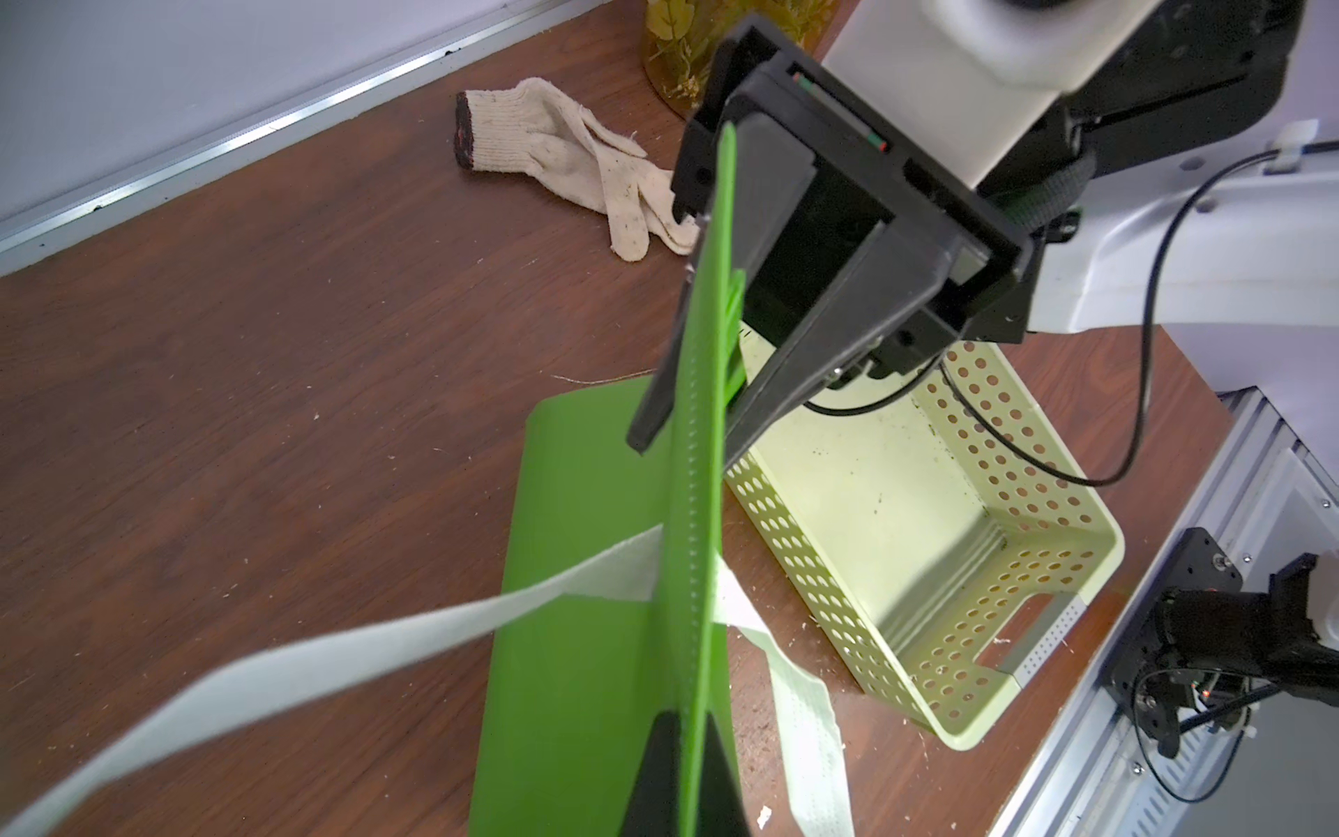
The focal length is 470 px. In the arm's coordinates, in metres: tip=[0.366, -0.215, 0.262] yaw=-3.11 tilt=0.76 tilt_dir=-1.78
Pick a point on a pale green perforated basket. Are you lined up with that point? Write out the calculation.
Pale green perforated basket: at (918, 533)
Going straight down, the gripper lands at: (589, 625)
Gap right in the image ≈ 0.271 m
Gap up in the image ≈ 0.065 m
Image right, in the arm's axes = (cos(yaw), sin(yaw)) = (cos(-3.11), sin(-3.11)) = (-1.000, -0.032)
Image up, in the arm's axes = (-sin(yaw), cos(yaw)) = (0.032, -1.000)
Move = gap right × image right + gap up × image up = 0.271 × (-1.000, -0.032) + 0.065 × (0.032, -1.000) = (-0.269, -0.074) m
Goal = tip + move = (0.366, -0.215) + (-0.269, -0.074) = (0.097, -0.289) m
Length of the move = √((-0.269)² + (-0.074)²) = 0.279 m
Lined up (within 0.02 m)? 0.279 ≥ 0.02, so no
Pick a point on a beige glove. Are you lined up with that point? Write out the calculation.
Beige glove: at (523, 129)
Going straight down, the gripper lands at: (589, 625)
Gap right in the image ≈ -0.071 m
Gap up in the image ≈ 0.353 m
Image right, in the arm's axes = (cos(yaw), sin(yaw)) = (cos(-3.11), sin(-3.11)) = (-1.000, -0.032)
Image up, in the arm's axes = (-sin(yaw), cos(yaw)) = (0.032, -1.000)
Move = gap right × image right + gap up × image up = -0.071 × (-1.000, -0.032) + 0.353 × (0.032, -1.000) = (0.082, -0.351) m
Goal = tip + move = (0.366, -0.215) + (0.082, -0.351) = (0.448, -0.566) m
Length of the move = √(0.082² + (-0.351)²) = 0.360 m
Lined up (within 0.02 m)? 0.360 ≥ 0.02, so no
